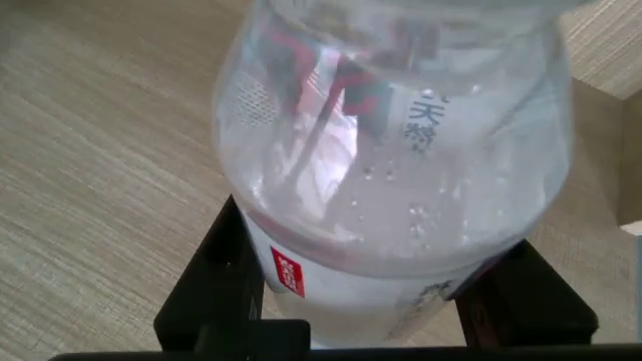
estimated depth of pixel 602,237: 25.7 centimeters
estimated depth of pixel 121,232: 20.3 centimeters
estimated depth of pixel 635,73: 30.1 centimeters
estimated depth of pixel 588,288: 23.7 centimeters
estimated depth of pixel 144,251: 20.0 centimeters
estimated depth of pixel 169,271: 19.8 centimeters
